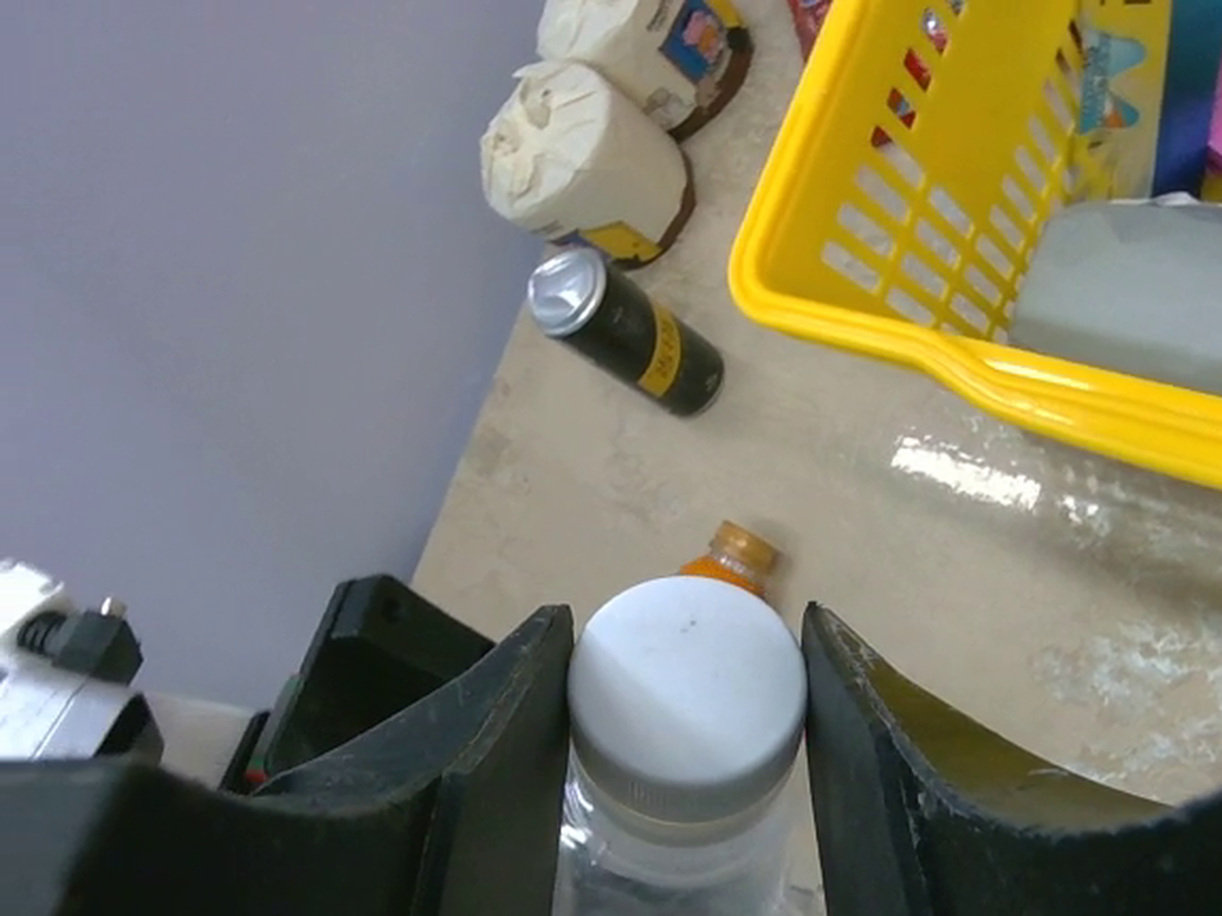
### Which image direction, left or right, takes a centred tool toward the yellow slotted basket located at (895, 222)? Return JSON.
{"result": "right"}

### When painting this scene from back to front, would the white cap located at (687, 681) be painted before the small orange juice bottle located at (738, 557)? Return JSON.
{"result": "no"}

### If this scene were split into depth-ordered layers for compositing, would the layer for the small orange juice bottle located at (738, 557) sit above the layer for the white cap located at (687, 681)? Return JSON.
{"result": "no"}

